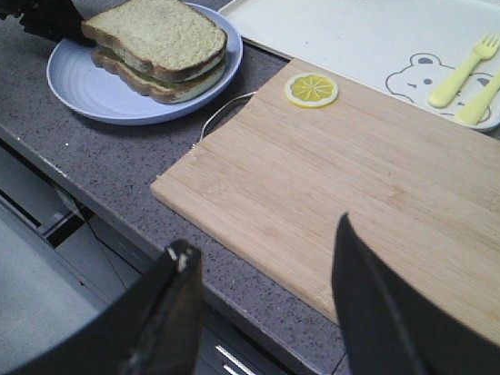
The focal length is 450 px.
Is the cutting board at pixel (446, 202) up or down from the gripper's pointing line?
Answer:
It's down.
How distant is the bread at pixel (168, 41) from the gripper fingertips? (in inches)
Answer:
My estimate: 16.6in.
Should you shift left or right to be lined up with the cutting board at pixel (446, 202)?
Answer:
It's right for the cutting board at pixel (446, 202).
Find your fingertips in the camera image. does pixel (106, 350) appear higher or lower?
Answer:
Pixel (106, 350) is lower in the camera image.
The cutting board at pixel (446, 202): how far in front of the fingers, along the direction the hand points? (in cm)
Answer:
Estimated 24.7cm.
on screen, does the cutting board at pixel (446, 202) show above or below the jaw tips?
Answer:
In the image, the cutting board at pixel (446, 202) is above the jaw tips.
